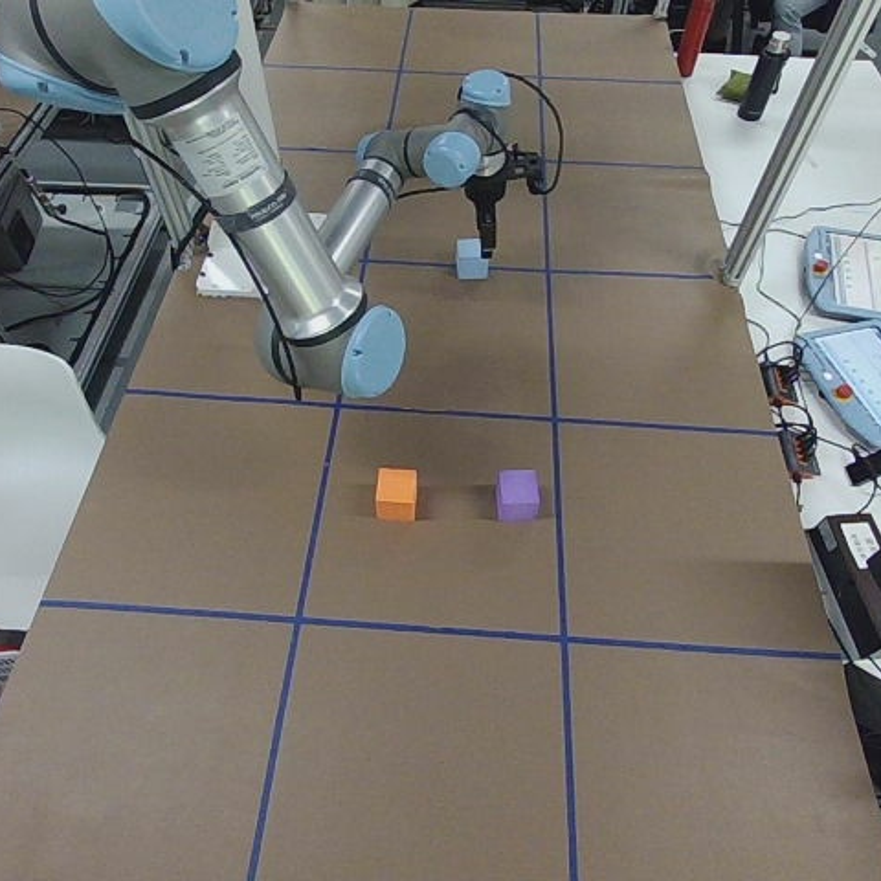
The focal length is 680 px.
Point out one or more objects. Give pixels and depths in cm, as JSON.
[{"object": "purple foam block", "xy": [518, 489], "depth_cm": 108.2}, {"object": "aluminium frame post", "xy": [848, 30], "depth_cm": 101.8}, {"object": "orange foam block", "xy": [397, 489], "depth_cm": 107.7}, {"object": "green cloth", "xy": [735, 89], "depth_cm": 203.3}, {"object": "black water bottle", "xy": [766, 76], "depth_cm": 190.4}, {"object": "white chair", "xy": [28, 421], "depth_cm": 153.1}]
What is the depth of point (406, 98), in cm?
185.4
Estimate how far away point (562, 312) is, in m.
1.393
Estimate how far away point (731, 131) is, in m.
1.956
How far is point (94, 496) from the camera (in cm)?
113.8
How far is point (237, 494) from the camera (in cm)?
114.2
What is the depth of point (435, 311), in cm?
139.2
